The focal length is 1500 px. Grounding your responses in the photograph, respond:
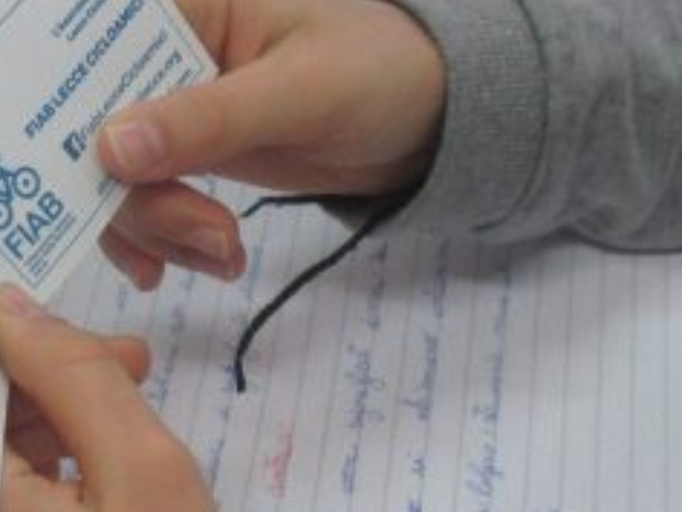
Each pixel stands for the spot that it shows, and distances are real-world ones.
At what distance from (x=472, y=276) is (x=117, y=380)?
0.60ft

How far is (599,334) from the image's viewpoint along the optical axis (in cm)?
53

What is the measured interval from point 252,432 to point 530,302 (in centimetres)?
11

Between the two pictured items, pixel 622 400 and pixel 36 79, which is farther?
pixel 622 400

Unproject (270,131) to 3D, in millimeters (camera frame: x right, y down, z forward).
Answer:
(-22, -39, 468)

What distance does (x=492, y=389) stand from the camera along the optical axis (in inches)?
20.2

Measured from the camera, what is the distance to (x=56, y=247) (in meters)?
0.41

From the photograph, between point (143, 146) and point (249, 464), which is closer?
point (143, 146)

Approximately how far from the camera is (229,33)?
0.50 m

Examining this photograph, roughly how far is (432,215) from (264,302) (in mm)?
66

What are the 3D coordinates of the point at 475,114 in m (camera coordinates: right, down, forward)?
(0.04, -0.05, 0.51)

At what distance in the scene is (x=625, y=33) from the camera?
536mm

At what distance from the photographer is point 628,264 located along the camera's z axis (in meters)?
0.55

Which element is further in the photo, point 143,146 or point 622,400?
point 622,400

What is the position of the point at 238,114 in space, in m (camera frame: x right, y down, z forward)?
(-0.03, -0.04, 0.45)

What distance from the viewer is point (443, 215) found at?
0.52m

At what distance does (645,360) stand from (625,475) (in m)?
0.05

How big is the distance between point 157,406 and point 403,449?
0.08 meters

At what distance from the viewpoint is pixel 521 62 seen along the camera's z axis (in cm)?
52

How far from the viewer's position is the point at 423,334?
20.7 inches

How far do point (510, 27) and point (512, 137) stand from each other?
0.04 meters
